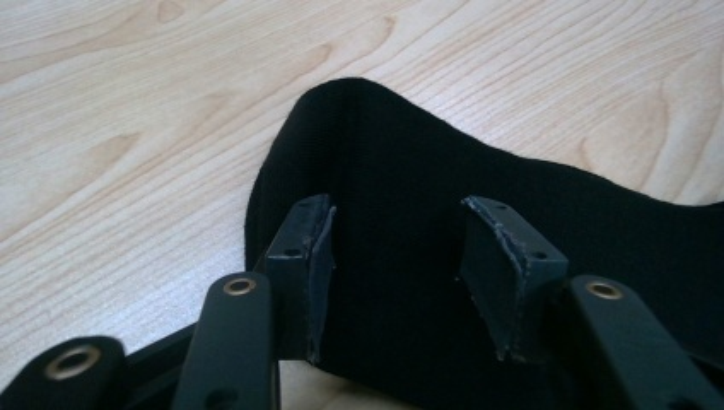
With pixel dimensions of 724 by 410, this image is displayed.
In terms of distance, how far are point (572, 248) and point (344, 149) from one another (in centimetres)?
7.1

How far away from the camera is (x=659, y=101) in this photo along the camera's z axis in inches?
5.94

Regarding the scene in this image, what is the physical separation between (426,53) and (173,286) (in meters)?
0.13

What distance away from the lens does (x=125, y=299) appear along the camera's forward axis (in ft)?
0.34

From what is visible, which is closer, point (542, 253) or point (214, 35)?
point (542, 253)

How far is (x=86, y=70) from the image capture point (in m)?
0.14

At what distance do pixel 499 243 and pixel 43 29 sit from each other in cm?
19.6

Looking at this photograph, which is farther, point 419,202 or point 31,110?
point 31,110

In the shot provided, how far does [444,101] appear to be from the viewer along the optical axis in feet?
0.48

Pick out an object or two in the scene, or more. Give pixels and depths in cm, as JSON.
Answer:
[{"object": "black fabric", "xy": [402, 197], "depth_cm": 10.4}]

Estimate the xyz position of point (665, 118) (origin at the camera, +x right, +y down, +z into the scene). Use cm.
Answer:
(12.1, -3.5, 14.7)

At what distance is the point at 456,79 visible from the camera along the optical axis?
0.497 ft

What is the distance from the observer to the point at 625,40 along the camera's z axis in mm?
169

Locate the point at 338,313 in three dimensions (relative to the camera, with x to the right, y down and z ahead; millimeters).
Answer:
(-6, 26, 88)

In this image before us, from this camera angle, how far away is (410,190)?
10.6 centimetres

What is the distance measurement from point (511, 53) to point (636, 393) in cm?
14.9

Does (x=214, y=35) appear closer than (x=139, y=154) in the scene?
No

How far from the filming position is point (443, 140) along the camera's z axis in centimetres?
11.9
